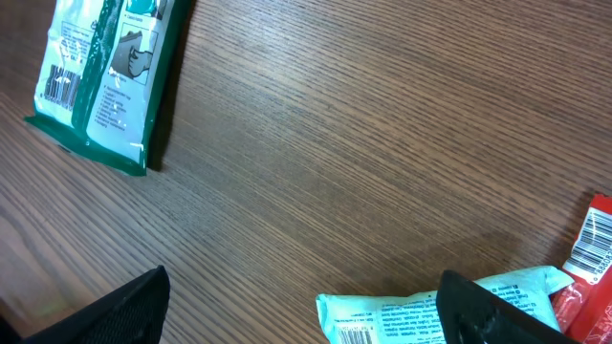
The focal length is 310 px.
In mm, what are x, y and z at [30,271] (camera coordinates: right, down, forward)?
(-286, 105, 322)

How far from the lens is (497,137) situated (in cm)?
16.4

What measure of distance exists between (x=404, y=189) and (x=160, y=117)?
0.19m

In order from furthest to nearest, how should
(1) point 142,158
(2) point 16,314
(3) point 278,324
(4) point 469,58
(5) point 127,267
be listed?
(2) point 16,314 → (5) point 127,267 → (1) point 142,158 → (3) point 278,324 → (4) point 469,58

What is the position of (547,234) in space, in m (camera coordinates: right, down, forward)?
(0.126, 0.033, 0.159)

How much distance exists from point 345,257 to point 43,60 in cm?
30.3

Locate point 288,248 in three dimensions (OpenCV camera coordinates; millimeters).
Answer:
(-10, 53, 212)

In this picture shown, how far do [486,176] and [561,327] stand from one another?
0.08m

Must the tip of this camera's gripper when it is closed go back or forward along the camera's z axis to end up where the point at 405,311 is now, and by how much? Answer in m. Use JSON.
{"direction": "forward", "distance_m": 0.063}

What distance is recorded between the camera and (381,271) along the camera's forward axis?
0.19m

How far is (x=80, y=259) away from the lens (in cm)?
29.1

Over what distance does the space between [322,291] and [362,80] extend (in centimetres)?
13.8

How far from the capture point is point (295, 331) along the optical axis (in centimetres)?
21.3

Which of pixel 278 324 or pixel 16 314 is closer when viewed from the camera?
pixel 278 324

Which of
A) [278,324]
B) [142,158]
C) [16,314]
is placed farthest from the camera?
[16,314]

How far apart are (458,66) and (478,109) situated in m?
0.03

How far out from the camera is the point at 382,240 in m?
0.19

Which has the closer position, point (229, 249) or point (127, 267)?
point (229, 249)

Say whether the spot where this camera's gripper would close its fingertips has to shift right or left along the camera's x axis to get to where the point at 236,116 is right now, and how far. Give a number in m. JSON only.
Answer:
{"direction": "left", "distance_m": 0.047}

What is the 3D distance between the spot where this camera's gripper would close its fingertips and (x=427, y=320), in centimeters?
9.4

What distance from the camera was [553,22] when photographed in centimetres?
15.3

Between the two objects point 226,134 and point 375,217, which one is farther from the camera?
point 226,134

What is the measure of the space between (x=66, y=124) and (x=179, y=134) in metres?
0.11

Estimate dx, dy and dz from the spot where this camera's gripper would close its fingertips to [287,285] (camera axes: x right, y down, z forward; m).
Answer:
(-0.011, 0.044, 0.119)

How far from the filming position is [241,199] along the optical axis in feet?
0.73

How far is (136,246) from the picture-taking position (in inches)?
10.39

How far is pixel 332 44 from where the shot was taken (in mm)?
194
